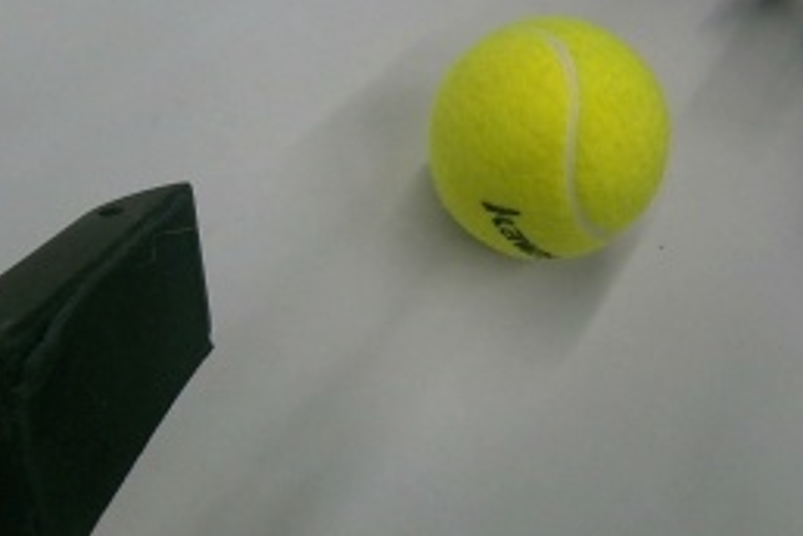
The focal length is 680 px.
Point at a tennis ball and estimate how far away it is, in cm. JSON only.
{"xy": [552, 110], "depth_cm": 16.0}
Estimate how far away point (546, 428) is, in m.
0.185
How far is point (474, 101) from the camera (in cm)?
16.6
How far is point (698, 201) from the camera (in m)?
0.242
